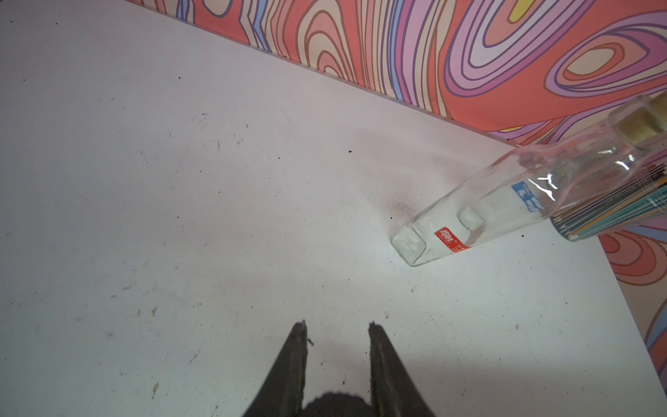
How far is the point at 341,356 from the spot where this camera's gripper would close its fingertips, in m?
0.202

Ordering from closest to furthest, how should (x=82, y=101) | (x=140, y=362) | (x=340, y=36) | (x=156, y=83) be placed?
(x=140, y=362)
(x=82, y=101)
(x=156, y=83)
(x=340, y=36)

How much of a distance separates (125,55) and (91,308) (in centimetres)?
32.0

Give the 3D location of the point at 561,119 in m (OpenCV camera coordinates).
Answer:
(0.526, -0.185, 0.540)

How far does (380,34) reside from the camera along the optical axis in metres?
0.422

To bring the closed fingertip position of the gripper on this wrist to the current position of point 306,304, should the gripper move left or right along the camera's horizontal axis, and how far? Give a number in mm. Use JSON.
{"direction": "left", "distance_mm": 34}

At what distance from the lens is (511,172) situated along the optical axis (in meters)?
0.195

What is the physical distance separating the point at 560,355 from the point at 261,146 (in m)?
0.549

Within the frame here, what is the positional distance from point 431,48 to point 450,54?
3.9cm

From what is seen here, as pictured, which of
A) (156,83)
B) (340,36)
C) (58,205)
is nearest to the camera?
(58,205)

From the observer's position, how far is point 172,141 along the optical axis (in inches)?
11.98

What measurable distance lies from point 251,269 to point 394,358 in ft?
0.765

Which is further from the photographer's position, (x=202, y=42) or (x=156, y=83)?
(x=202, y=42)

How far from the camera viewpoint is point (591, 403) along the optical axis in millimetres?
345

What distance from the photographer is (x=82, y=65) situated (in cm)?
30.7

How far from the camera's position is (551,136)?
1.907 feet

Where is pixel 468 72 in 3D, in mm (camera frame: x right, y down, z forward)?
(268, -249, 468)

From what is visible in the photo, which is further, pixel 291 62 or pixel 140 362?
pixel 291 62

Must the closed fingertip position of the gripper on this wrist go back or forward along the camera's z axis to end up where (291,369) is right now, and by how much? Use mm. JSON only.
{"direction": "back", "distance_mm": 26}

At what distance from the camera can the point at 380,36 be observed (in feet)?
1.387

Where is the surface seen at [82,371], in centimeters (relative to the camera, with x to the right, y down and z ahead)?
(-21.5, 13.3, 19.8)

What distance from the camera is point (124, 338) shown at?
0.215 metres

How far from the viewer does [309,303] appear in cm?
27.7

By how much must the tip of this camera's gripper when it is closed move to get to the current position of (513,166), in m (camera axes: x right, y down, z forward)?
(0.149, -0.080, 0.099)

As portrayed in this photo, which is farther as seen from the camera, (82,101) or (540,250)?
(540,250)

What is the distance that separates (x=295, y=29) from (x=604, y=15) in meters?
0.510

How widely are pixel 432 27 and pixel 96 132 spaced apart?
519 mm
